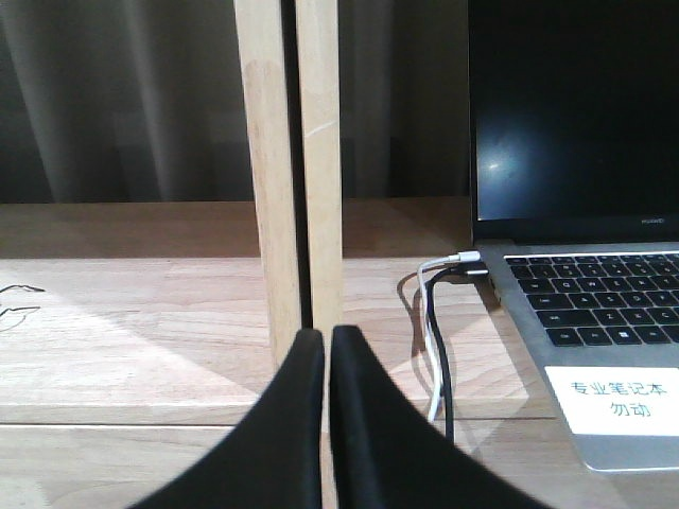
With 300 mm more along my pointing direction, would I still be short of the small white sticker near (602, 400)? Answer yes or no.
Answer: No
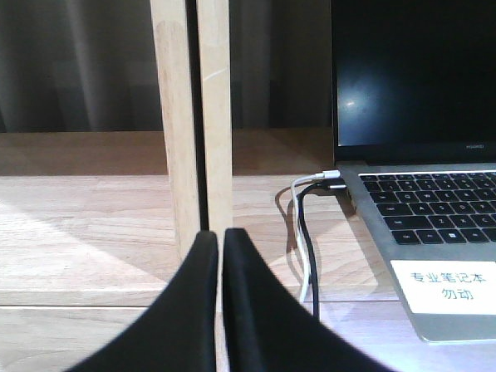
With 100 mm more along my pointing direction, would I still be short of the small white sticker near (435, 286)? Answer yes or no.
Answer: Yes
